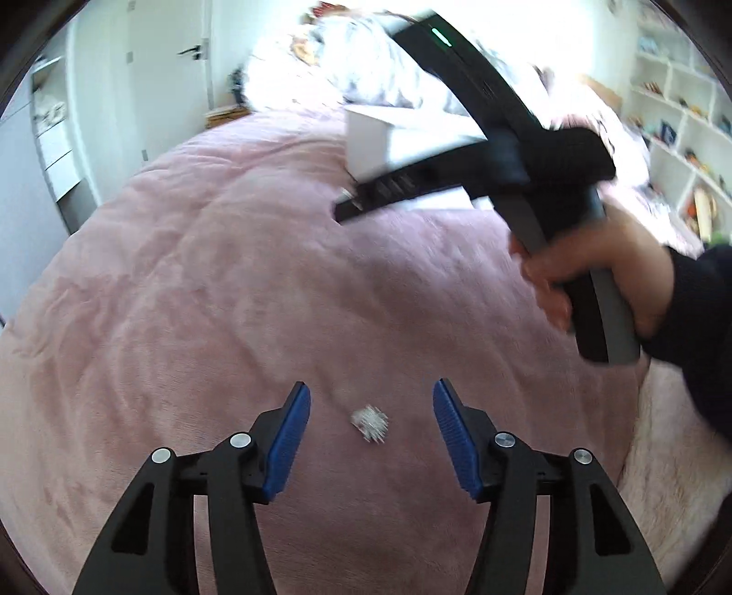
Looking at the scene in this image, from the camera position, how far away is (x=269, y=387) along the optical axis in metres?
0.149

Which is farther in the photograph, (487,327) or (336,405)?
(487,327)

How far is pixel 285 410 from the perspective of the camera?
9.4 cm

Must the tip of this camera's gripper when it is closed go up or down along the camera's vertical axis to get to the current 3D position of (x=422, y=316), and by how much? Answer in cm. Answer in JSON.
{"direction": "up", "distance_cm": 3.5}

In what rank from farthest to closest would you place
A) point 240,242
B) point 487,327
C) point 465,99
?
point 240,242 > point 487,327 > point 465,99

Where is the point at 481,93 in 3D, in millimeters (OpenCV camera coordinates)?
(47, -92, 82)

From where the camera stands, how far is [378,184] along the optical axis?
116 millimetres

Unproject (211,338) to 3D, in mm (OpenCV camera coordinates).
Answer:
(-103, 15, 163)

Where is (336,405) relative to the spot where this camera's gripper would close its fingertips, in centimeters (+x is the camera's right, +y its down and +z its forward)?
(-1.8, 1.4, 1.8)

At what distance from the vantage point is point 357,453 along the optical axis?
0.431 ft

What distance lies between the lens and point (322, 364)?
0.164 metres

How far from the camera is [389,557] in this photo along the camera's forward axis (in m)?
0.095

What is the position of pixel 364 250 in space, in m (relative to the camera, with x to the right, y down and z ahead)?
(-0.004, -0.056, 0.236)

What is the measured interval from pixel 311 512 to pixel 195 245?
23.7cm

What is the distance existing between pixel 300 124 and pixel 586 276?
627 millimetres

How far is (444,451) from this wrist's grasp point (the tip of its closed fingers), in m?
0.056

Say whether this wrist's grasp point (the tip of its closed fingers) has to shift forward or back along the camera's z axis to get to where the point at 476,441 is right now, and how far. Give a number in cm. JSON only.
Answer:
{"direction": "back", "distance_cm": 5.4}

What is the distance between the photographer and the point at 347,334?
18.1cm

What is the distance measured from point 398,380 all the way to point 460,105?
3.362 feet

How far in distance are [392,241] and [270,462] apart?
0.215m

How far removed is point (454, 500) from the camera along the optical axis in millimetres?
117

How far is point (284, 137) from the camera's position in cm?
43.5

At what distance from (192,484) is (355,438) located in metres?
0.090

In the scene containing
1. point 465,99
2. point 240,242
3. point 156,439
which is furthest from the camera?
point 240,242

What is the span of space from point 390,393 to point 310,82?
0.970m

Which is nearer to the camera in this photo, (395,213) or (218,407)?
(218,407)

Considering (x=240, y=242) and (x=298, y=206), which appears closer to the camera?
(x=240, y=242)
